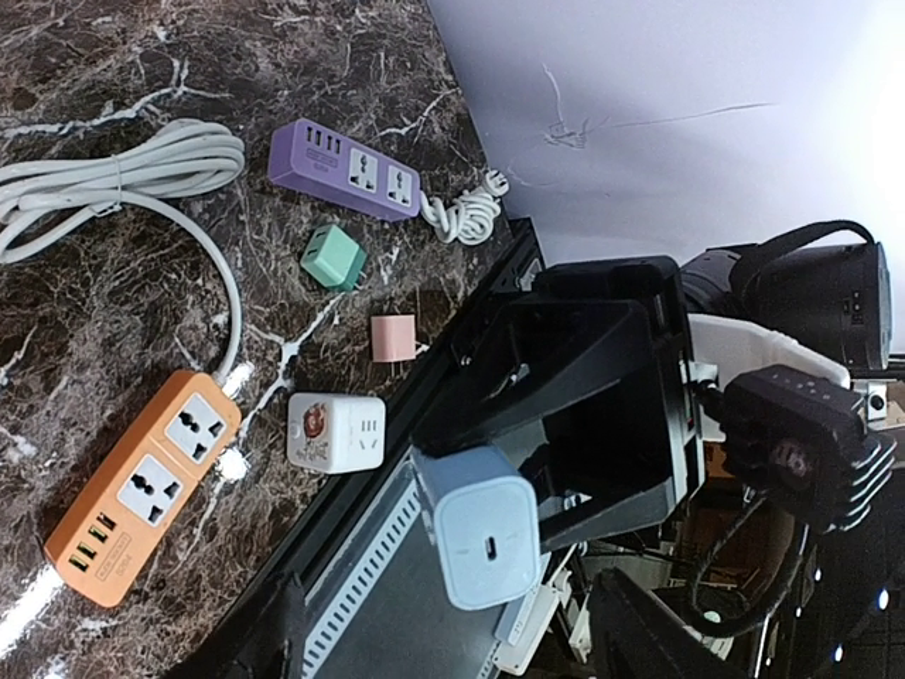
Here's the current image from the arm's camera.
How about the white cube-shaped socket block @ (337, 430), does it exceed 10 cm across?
No

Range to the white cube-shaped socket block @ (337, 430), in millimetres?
It's roughly 336 mm from the lens.

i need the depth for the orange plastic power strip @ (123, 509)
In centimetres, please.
It's about 22.6 cm away.

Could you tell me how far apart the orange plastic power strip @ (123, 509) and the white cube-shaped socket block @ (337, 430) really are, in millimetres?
approx 158 mm

